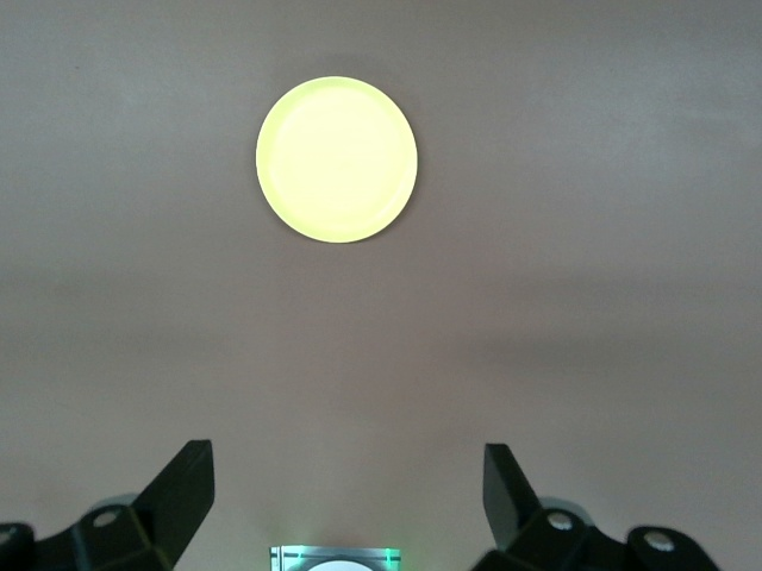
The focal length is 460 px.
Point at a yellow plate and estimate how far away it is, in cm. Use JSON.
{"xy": [337, 157], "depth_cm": 54.3}
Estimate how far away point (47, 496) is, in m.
0.654
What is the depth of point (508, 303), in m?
0.587
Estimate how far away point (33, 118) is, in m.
0.533
